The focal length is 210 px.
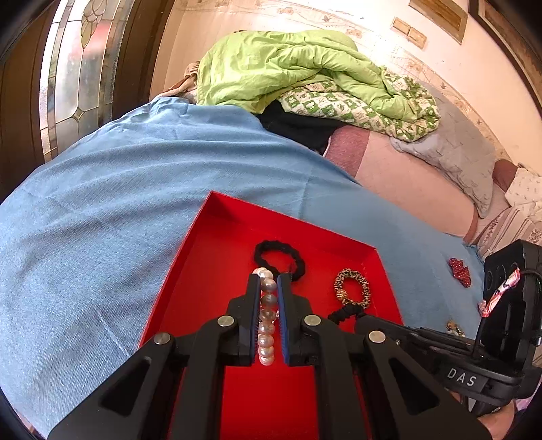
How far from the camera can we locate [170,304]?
0.486 feet

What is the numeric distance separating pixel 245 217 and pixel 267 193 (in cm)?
10.1

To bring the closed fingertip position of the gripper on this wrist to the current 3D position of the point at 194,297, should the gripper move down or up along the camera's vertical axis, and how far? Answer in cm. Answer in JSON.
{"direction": "down", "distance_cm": 2.6}

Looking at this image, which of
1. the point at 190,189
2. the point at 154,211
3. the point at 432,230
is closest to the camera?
the point at 154,211

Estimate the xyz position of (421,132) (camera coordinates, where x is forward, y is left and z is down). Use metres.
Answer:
(0.507, -0.513, -0.317)

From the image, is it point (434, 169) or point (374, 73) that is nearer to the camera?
point (374, 73)

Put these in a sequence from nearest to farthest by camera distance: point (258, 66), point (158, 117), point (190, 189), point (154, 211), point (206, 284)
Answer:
point (206, 284)
point (154, 211)
point (190, 189)
point (158, 117)
point (258, 66)

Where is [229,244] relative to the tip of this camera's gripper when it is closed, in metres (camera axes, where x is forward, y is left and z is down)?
(0.091, 0.043, -0.015)

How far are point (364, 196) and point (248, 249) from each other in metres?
0.411

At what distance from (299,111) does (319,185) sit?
0.933 ft

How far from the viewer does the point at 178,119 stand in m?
0.440

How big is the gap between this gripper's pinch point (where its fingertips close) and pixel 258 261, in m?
0.082

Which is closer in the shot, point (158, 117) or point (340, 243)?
point (340, 243)

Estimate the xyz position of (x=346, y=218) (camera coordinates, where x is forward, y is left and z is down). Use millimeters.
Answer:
(378, -146, -15)

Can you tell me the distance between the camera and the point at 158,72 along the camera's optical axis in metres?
0.698

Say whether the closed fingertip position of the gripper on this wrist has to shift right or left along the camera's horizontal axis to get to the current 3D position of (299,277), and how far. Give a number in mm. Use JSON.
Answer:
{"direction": "right", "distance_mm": 32}

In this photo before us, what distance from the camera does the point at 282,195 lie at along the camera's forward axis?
0.351 meters

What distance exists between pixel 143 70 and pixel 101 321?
3.412 feet

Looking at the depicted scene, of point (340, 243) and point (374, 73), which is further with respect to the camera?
point (374, 73)

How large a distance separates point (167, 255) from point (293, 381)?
163 millimetres

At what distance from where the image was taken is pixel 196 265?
0.611ft

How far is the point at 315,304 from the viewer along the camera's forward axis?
0.204m

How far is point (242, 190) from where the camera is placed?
0.307 meters

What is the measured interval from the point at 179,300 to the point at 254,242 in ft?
0.368

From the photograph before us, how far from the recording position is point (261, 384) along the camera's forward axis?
126 mm

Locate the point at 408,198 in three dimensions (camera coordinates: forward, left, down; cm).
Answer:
(60.0, -48.3, -9.5)

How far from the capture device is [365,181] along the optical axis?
603 millimetres
